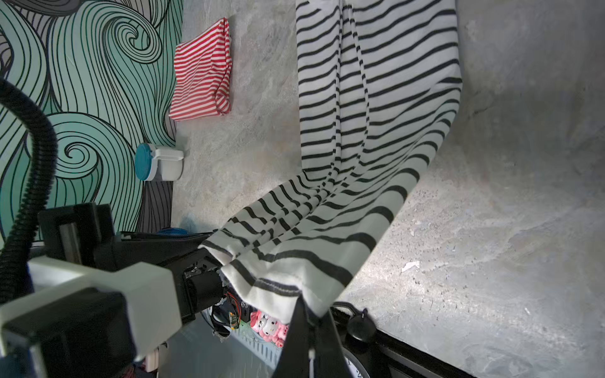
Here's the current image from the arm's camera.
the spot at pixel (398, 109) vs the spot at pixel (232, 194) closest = spot at pixel (398, 109)
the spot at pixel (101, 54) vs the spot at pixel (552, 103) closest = spot at pixel (552, 103)
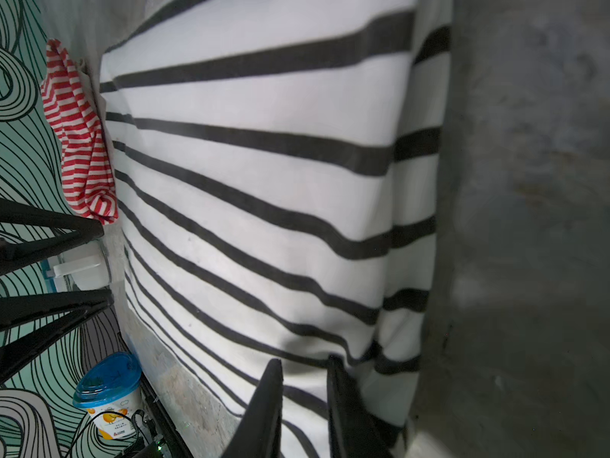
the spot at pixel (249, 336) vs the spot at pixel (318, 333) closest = spot at pixel (318, 333)
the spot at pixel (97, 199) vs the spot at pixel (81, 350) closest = spot at pixel (97, 199)
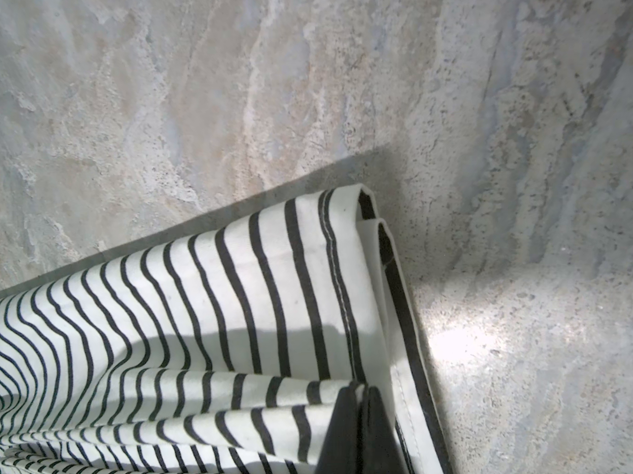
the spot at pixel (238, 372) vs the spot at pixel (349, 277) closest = spot at pixel (349, 277)
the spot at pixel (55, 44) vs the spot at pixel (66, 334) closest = spot at pixel (55, 44)
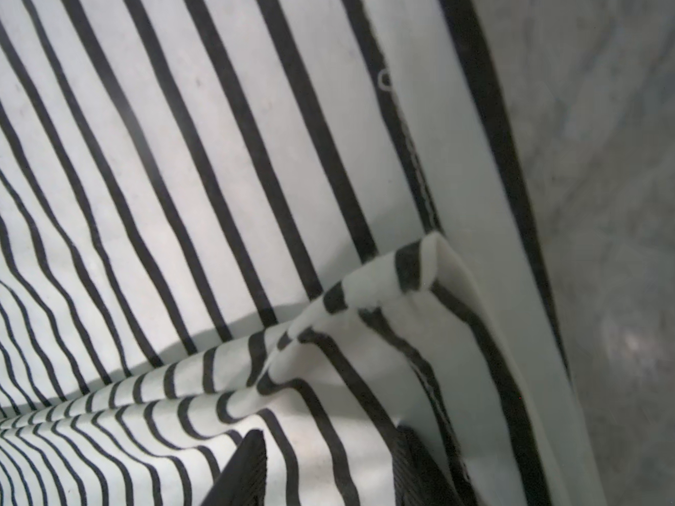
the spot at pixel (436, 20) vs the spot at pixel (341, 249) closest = spot at pixel (436, 20)
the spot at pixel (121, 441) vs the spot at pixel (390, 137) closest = spot at pixel (390, 137)
